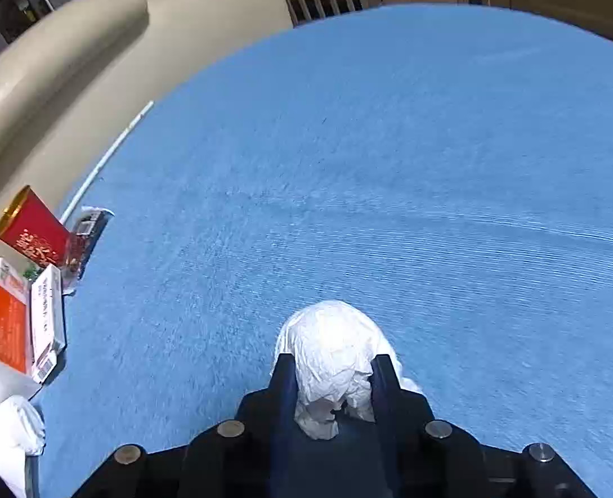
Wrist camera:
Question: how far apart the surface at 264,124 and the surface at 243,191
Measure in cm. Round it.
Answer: Straight line: 9 cm.

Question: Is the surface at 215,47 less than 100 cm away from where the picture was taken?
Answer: Yes

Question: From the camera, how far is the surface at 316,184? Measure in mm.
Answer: Looks like 227 mm.

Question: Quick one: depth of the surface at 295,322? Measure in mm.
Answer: I'd say 137 mm.

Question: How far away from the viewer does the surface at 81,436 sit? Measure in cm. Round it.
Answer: 17 cm, roughly.

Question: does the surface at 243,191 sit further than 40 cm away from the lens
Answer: No

